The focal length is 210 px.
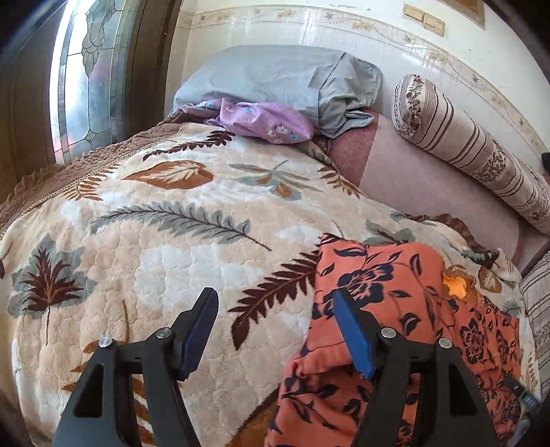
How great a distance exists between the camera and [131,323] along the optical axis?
0.452 ft

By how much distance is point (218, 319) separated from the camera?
0.558 feet

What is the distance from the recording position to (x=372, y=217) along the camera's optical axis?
0.376 m

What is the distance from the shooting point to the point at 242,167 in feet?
1.297

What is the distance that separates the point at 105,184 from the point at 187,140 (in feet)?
0.791

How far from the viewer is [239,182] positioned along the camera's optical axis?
1.155ft

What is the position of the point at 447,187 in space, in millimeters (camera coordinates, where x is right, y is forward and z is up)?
(443, 392, 124)

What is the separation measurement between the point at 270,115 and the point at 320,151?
15.7 cm

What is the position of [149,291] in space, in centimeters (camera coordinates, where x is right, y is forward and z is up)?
(-11.8, 16.8, -5.1)

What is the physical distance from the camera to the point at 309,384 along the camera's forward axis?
12.9cm

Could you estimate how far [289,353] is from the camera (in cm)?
16.2

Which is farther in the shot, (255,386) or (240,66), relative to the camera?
(240,66)

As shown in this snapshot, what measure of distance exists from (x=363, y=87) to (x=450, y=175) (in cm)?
37.0

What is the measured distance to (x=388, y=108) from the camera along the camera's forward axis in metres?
0.542

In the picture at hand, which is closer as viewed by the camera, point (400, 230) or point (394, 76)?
point (400, 230)

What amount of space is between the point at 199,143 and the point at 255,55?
41.9cm

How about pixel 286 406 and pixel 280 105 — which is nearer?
pixel 286 406
